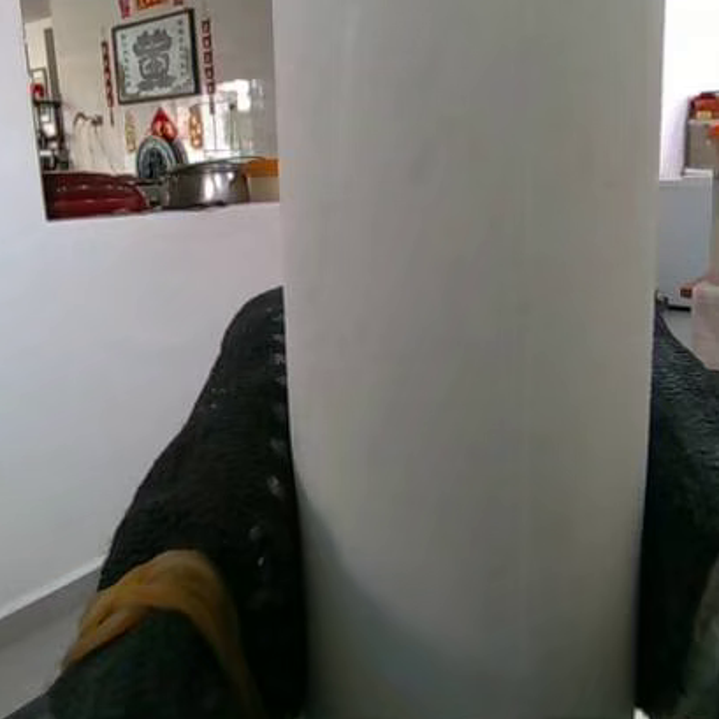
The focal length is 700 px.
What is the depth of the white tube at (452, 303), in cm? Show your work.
True size ≈ 3.2 cm
Opposite edges: (287, 303), (649, 303)
Size in the image = 649 − 287 = 362 px
Depth = focal length × true size / size in the image = 700 × 3.2 / 362 = 6.2 cm
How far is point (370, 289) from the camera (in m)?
0.057
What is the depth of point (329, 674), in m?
0.063
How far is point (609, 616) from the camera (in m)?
0.062
